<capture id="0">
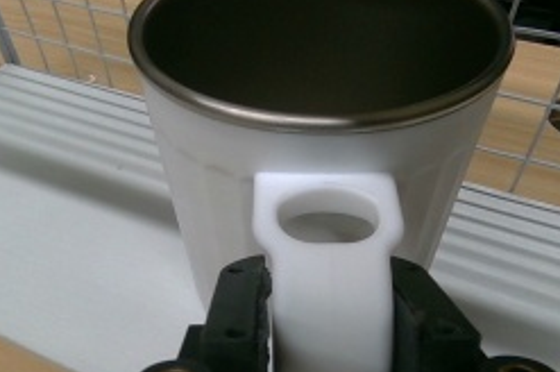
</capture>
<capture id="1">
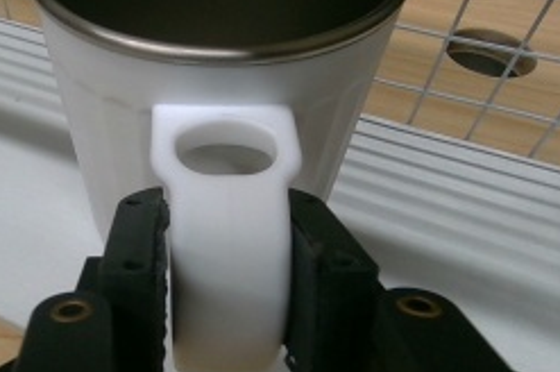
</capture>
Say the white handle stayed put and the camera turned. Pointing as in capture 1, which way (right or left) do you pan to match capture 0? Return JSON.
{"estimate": "left"}
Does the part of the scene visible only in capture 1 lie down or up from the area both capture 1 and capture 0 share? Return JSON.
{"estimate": "down"}
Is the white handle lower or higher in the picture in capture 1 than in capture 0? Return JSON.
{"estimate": "higher"}
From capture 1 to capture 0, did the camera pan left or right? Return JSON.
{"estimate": "left"}
